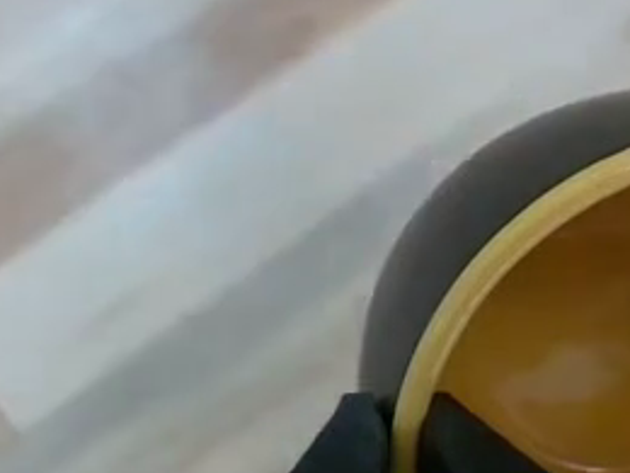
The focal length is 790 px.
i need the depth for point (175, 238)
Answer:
Around 9.8 inches.
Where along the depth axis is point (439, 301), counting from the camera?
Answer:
Around 3.8 inches.
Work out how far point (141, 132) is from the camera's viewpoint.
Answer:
Around 9.8 inches.
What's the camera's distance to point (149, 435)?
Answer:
Around 9.7 inches.
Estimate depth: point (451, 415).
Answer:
Around 3.7 inches.
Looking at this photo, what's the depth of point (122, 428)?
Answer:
Around 9.7 inches.
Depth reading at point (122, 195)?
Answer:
Around 9.8 inches.
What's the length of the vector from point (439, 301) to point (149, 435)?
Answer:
Around 6.8 inches.
